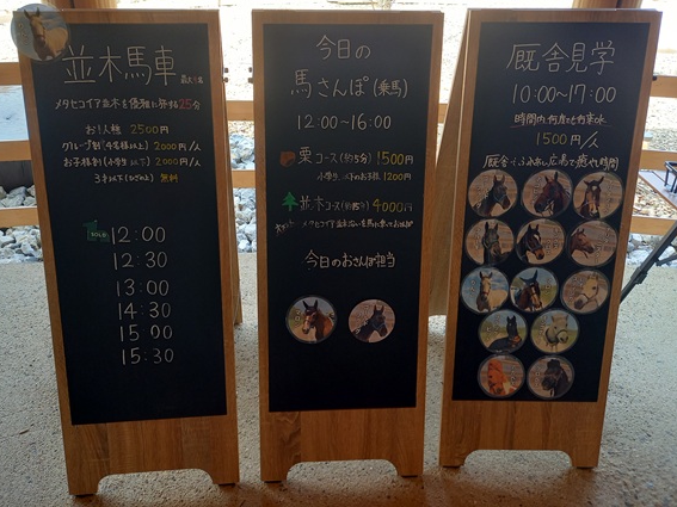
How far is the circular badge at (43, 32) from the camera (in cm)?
125.5
